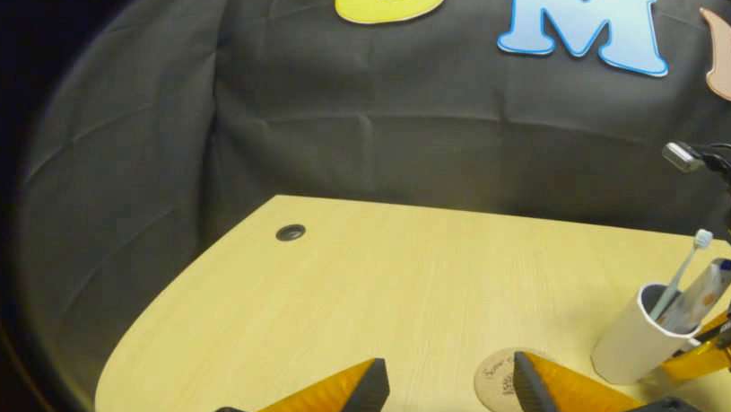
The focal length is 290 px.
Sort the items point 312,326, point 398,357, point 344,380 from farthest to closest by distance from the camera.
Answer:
1. point 312,326
2. point 398,357
3. point 344,380

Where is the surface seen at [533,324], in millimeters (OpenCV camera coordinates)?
(189, 158, 266)

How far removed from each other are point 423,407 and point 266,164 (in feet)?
2.52

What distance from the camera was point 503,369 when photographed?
21.3 cm

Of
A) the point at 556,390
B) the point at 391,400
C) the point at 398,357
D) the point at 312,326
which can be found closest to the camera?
the point at 556,390

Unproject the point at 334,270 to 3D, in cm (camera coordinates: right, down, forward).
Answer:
(-4.9, 10.6, 41.5)

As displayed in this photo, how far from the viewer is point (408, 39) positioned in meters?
0.57

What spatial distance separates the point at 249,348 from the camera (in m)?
0.29

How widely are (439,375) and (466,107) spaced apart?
58.5 cm

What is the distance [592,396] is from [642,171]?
28.20 inches

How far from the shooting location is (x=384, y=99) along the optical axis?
2.086 ft

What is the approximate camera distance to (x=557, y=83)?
48.1 cm

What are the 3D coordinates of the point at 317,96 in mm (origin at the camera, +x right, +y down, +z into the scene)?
(-137, -314, 685)

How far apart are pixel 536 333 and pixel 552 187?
1.492ft

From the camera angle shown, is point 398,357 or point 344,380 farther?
point 398,357

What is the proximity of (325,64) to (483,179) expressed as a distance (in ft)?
1.70

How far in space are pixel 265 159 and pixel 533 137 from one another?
0.70 m

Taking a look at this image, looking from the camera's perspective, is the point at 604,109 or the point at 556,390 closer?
the point at 556,390

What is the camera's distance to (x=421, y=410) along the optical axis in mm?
196

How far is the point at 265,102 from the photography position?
0.74 meters

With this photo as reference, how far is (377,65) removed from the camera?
0.61m

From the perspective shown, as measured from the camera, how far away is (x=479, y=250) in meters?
0.42

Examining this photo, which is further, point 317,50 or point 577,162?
point 317,50
